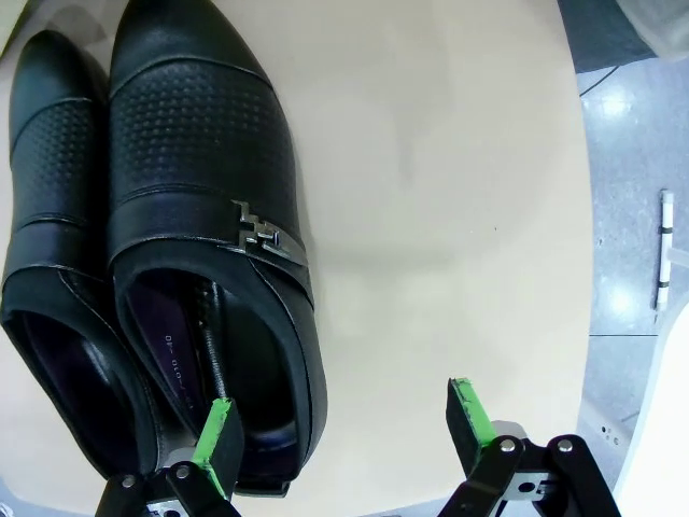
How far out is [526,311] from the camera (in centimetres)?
24.7

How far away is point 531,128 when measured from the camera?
0.218m

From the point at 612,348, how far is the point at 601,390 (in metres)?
0.187

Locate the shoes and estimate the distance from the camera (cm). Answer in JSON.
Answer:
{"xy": [206, 162], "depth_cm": 15.0}

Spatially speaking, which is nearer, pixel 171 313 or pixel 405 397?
pixel 171 313

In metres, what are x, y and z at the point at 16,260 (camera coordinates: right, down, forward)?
(-0.141, -0.005, 0.127)

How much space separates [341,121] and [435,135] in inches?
2.17

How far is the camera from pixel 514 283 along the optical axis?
9.49 inches

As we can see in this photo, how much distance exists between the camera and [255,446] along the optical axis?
0.168 meters

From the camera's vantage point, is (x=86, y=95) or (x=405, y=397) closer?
(x=86, y=95)

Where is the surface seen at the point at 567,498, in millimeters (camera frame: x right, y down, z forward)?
(54, 55, 72)

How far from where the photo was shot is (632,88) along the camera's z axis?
103.9cm

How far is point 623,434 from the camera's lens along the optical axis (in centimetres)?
44.2

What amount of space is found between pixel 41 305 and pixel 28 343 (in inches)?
1.61

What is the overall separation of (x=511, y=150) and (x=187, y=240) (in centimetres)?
19.4

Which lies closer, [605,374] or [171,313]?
[171,313]

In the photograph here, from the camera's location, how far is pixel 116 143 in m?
0.151

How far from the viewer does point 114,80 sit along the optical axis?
16.1cm
